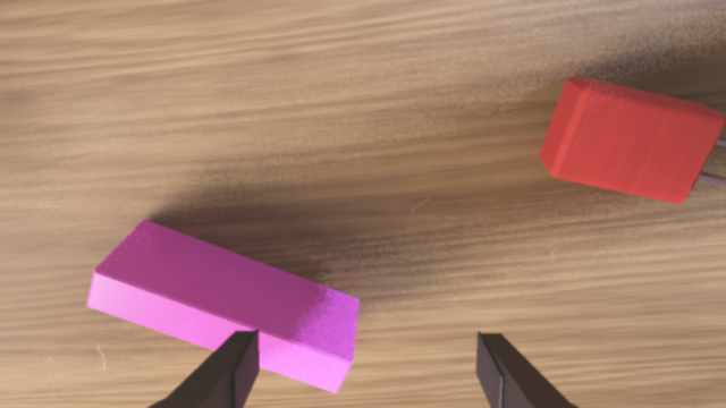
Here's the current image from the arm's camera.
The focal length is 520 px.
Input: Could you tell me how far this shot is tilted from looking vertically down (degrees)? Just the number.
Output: 24
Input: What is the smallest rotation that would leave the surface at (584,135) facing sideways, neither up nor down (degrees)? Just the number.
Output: 90
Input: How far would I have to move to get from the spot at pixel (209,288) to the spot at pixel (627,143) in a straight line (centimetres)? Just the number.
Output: 15.0
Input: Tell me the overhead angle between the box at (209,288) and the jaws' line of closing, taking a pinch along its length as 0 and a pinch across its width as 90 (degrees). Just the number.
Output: 22
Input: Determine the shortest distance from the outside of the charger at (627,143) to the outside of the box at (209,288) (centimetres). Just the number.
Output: 9.1
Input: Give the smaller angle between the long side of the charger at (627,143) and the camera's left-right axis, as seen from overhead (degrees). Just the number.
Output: 12
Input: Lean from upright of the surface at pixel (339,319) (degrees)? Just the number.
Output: 0
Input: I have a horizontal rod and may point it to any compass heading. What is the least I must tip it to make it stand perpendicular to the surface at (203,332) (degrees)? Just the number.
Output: 90
